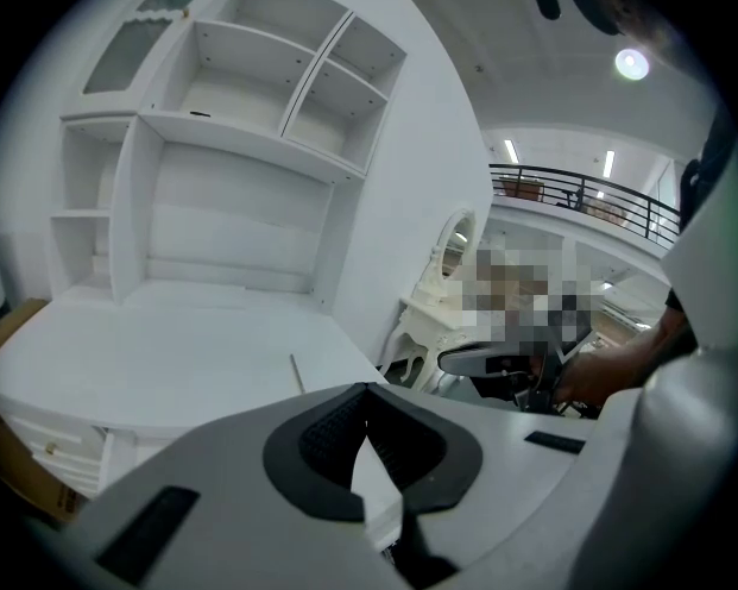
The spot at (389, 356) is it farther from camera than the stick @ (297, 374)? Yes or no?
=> yes
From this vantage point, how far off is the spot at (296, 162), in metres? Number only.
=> 0.498
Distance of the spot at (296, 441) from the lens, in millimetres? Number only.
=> 48
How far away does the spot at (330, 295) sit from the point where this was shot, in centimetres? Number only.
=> 67.8
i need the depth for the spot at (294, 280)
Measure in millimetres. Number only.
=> 764
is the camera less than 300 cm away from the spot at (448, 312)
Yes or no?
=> yes
